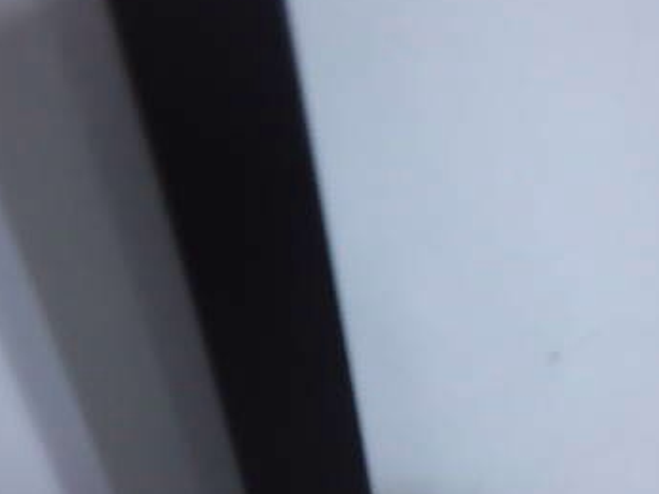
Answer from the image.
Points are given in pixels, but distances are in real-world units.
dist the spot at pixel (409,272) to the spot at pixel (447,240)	5 millimeters.
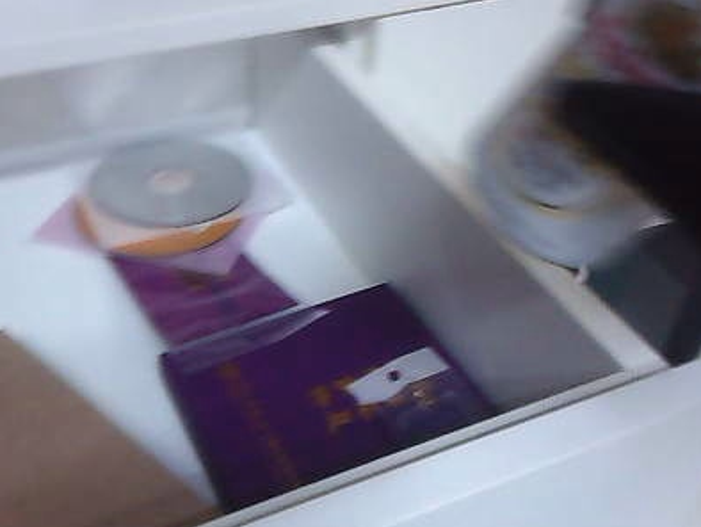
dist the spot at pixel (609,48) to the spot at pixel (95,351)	336 millimeters.
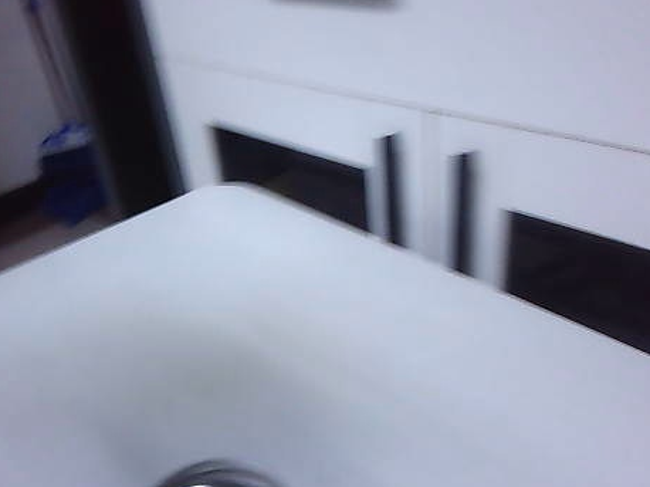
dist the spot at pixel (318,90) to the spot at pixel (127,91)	1352 millimeters.
